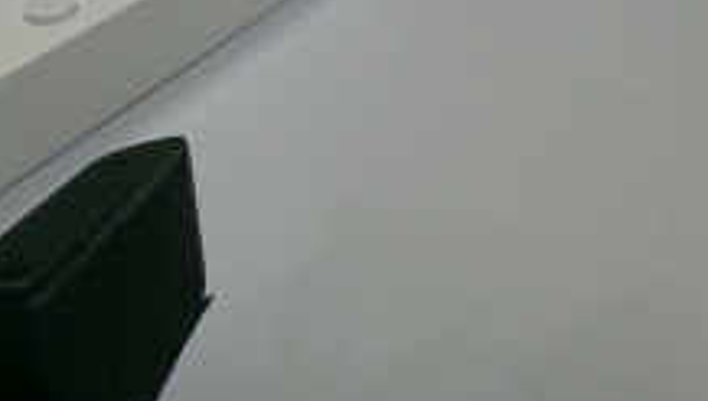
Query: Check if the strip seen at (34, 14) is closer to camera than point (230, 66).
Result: Yes
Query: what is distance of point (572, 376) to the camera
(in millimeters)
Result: About 161 millimeters
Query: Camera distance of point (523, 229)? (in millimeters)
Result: About 193 millimeters
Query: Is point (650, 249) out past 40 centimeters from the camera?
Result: No
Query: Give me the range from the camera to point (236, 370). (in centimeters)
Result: About 16.7 centimeters
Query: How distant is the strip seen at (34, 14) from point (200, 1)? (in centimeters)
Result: About 5.2 centimeters
